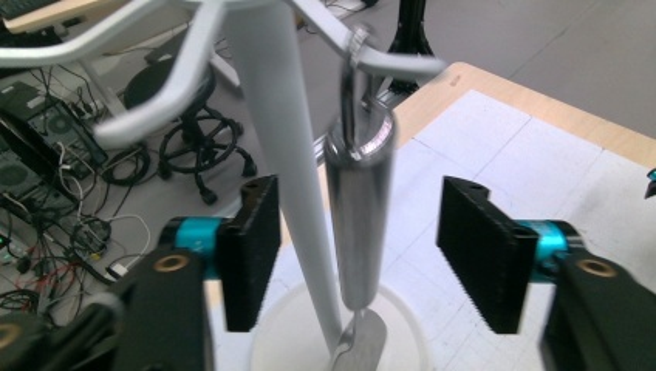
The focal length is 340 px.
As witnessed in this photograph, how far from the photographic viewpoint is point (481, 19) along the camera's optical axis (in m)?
2.020

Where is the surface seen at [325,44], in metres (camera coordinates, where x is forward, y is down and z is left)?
(1.991, -0.842, 0.015)

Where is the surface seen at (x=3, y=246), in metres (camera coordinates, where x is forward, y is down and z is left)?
(1.259, 0.231, 1.223)

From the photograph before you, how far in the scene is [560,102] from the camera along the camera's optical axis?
0.658m

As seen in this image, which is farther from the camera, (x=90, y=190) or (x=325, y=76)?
(x=325, y=76)

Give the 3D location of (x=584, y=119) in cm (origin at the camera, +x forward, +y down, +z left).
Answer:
(62.6, -12.4, -48.1)

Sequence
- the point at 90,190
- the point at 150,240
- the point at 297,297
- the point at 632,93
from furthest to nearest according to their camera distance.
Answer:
the point at 632,93, the point at 90,190, the point at 150,240, the point at 297,297

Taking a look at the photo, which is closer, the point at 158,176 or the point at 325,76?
the point at 158,176

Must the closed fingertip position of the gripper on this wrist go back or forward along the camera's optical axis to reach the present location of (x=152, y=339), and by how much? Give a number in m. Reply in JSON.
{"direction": "back", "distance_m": 0.065}

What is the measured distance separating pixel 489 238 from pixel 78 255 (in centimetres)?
155.0

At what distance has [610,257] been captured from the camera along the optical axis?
0.454 metres

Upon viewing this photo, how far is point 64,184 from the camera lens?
52.52 inches

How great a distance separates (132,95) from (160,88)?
92 millimetres

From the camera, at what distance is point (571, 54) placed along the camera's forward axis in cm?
175.7

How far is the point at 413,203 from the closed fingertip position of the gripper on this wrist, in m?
0.433

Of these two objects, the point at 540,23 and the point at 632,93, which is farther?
the point at 540,23

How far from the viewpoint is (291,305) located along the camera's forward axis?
431 millimetres

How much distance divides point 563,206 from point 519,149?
0.407 ft

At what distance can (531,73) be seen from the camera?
1687 millimetres

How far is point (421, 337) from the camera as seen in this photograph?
0.399 m

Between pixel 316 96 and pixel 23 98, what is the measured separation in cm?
120.5

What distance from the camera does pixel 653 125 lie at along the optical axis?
142.1 cm

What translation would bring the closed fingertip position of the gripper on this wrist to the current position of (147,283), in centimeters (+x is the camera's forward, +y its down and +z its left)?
(-5.4, 1.0, 4.2)

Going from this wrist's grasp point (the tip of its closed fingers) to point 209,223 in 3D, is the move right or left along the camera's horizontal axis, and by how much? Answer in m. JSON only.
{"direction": "left", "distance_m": 0.038}

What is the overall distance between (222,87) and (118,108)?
1.688 feet

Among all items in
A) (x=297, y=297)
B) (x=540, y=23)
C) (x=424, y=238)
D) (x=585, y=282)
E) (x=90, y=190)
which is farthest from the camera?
(x=540, y=23)

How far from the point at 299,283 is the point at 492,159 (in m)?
0.384
